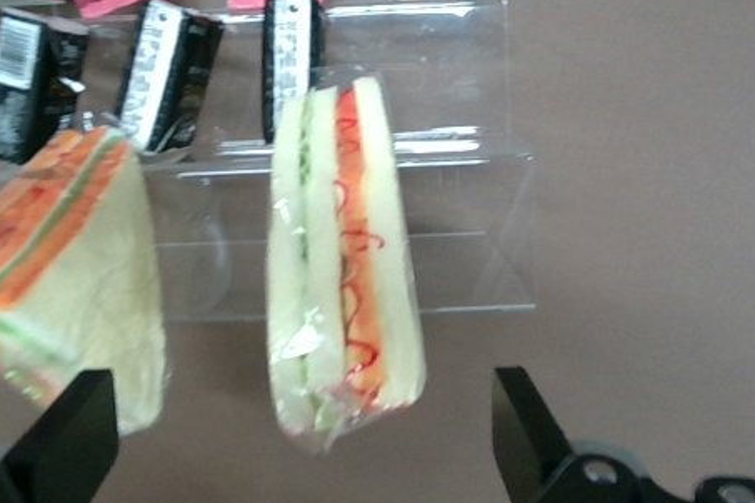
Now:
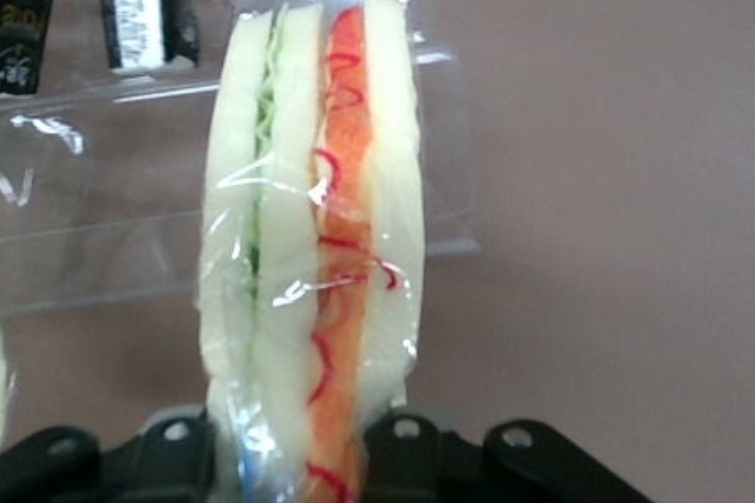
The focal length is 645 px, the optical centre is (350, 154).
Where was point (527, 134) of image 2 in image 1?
[581, 204]
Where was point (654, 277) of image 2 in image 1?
[681, 340]
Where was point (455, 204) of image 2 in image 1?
[512, 258]
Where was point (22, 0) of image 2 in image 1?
[196, 79]
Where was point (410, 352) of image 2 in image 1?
moved
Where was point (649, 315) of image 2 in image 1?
[673, 372]
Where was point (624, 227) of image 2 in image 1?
[658, 293]
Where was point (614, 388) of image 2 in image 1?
[636, 433]
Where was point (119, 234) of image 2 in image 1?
[225, 254]
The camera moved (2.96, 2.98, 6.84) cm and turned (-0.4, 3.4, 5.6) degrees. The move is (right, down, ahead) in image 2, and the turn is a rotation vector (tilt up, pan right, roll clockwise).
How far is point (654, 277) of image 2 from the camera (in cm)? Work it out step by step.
Same point in image 1: (681, 340)
Lens distortion: small
With the camera's turn undone = (681, 340) rotated by (0.4, -3.4, -5.6) degrees = (649, 300)
Parallax in y = 300 − 277 = 23 px
Pixels from centre = 300 − 154 = 146 px
Depth = (focal length × move down − pixels from centre × move ahead) / parallax = (645 × 2.98 − 146 × 6.84) / 23 = (1922.1 − 998.64) / 23 = 923.46 / 23 = 40.2 cm
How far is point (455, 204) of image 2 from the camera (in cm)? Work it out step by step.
Same point in image 1: (512, 258)
Lens distortion: small
With the camera's turn undone = (512, 258) rotated by (0.4, -3.4, -5.6) degrees = (481, 238)
Parallax in y = 238 − 204 = 34 px
Pixels from centre = 238 − 154 = 84 px
Depth = (focal length × move down − pixels from centre × move ahead) / parallax = (645 × 2.98 − 84 × 6.84) / 34 = (1922.1 − 574.56) / 34 = 1347.54 / 34 = 39.6 cm
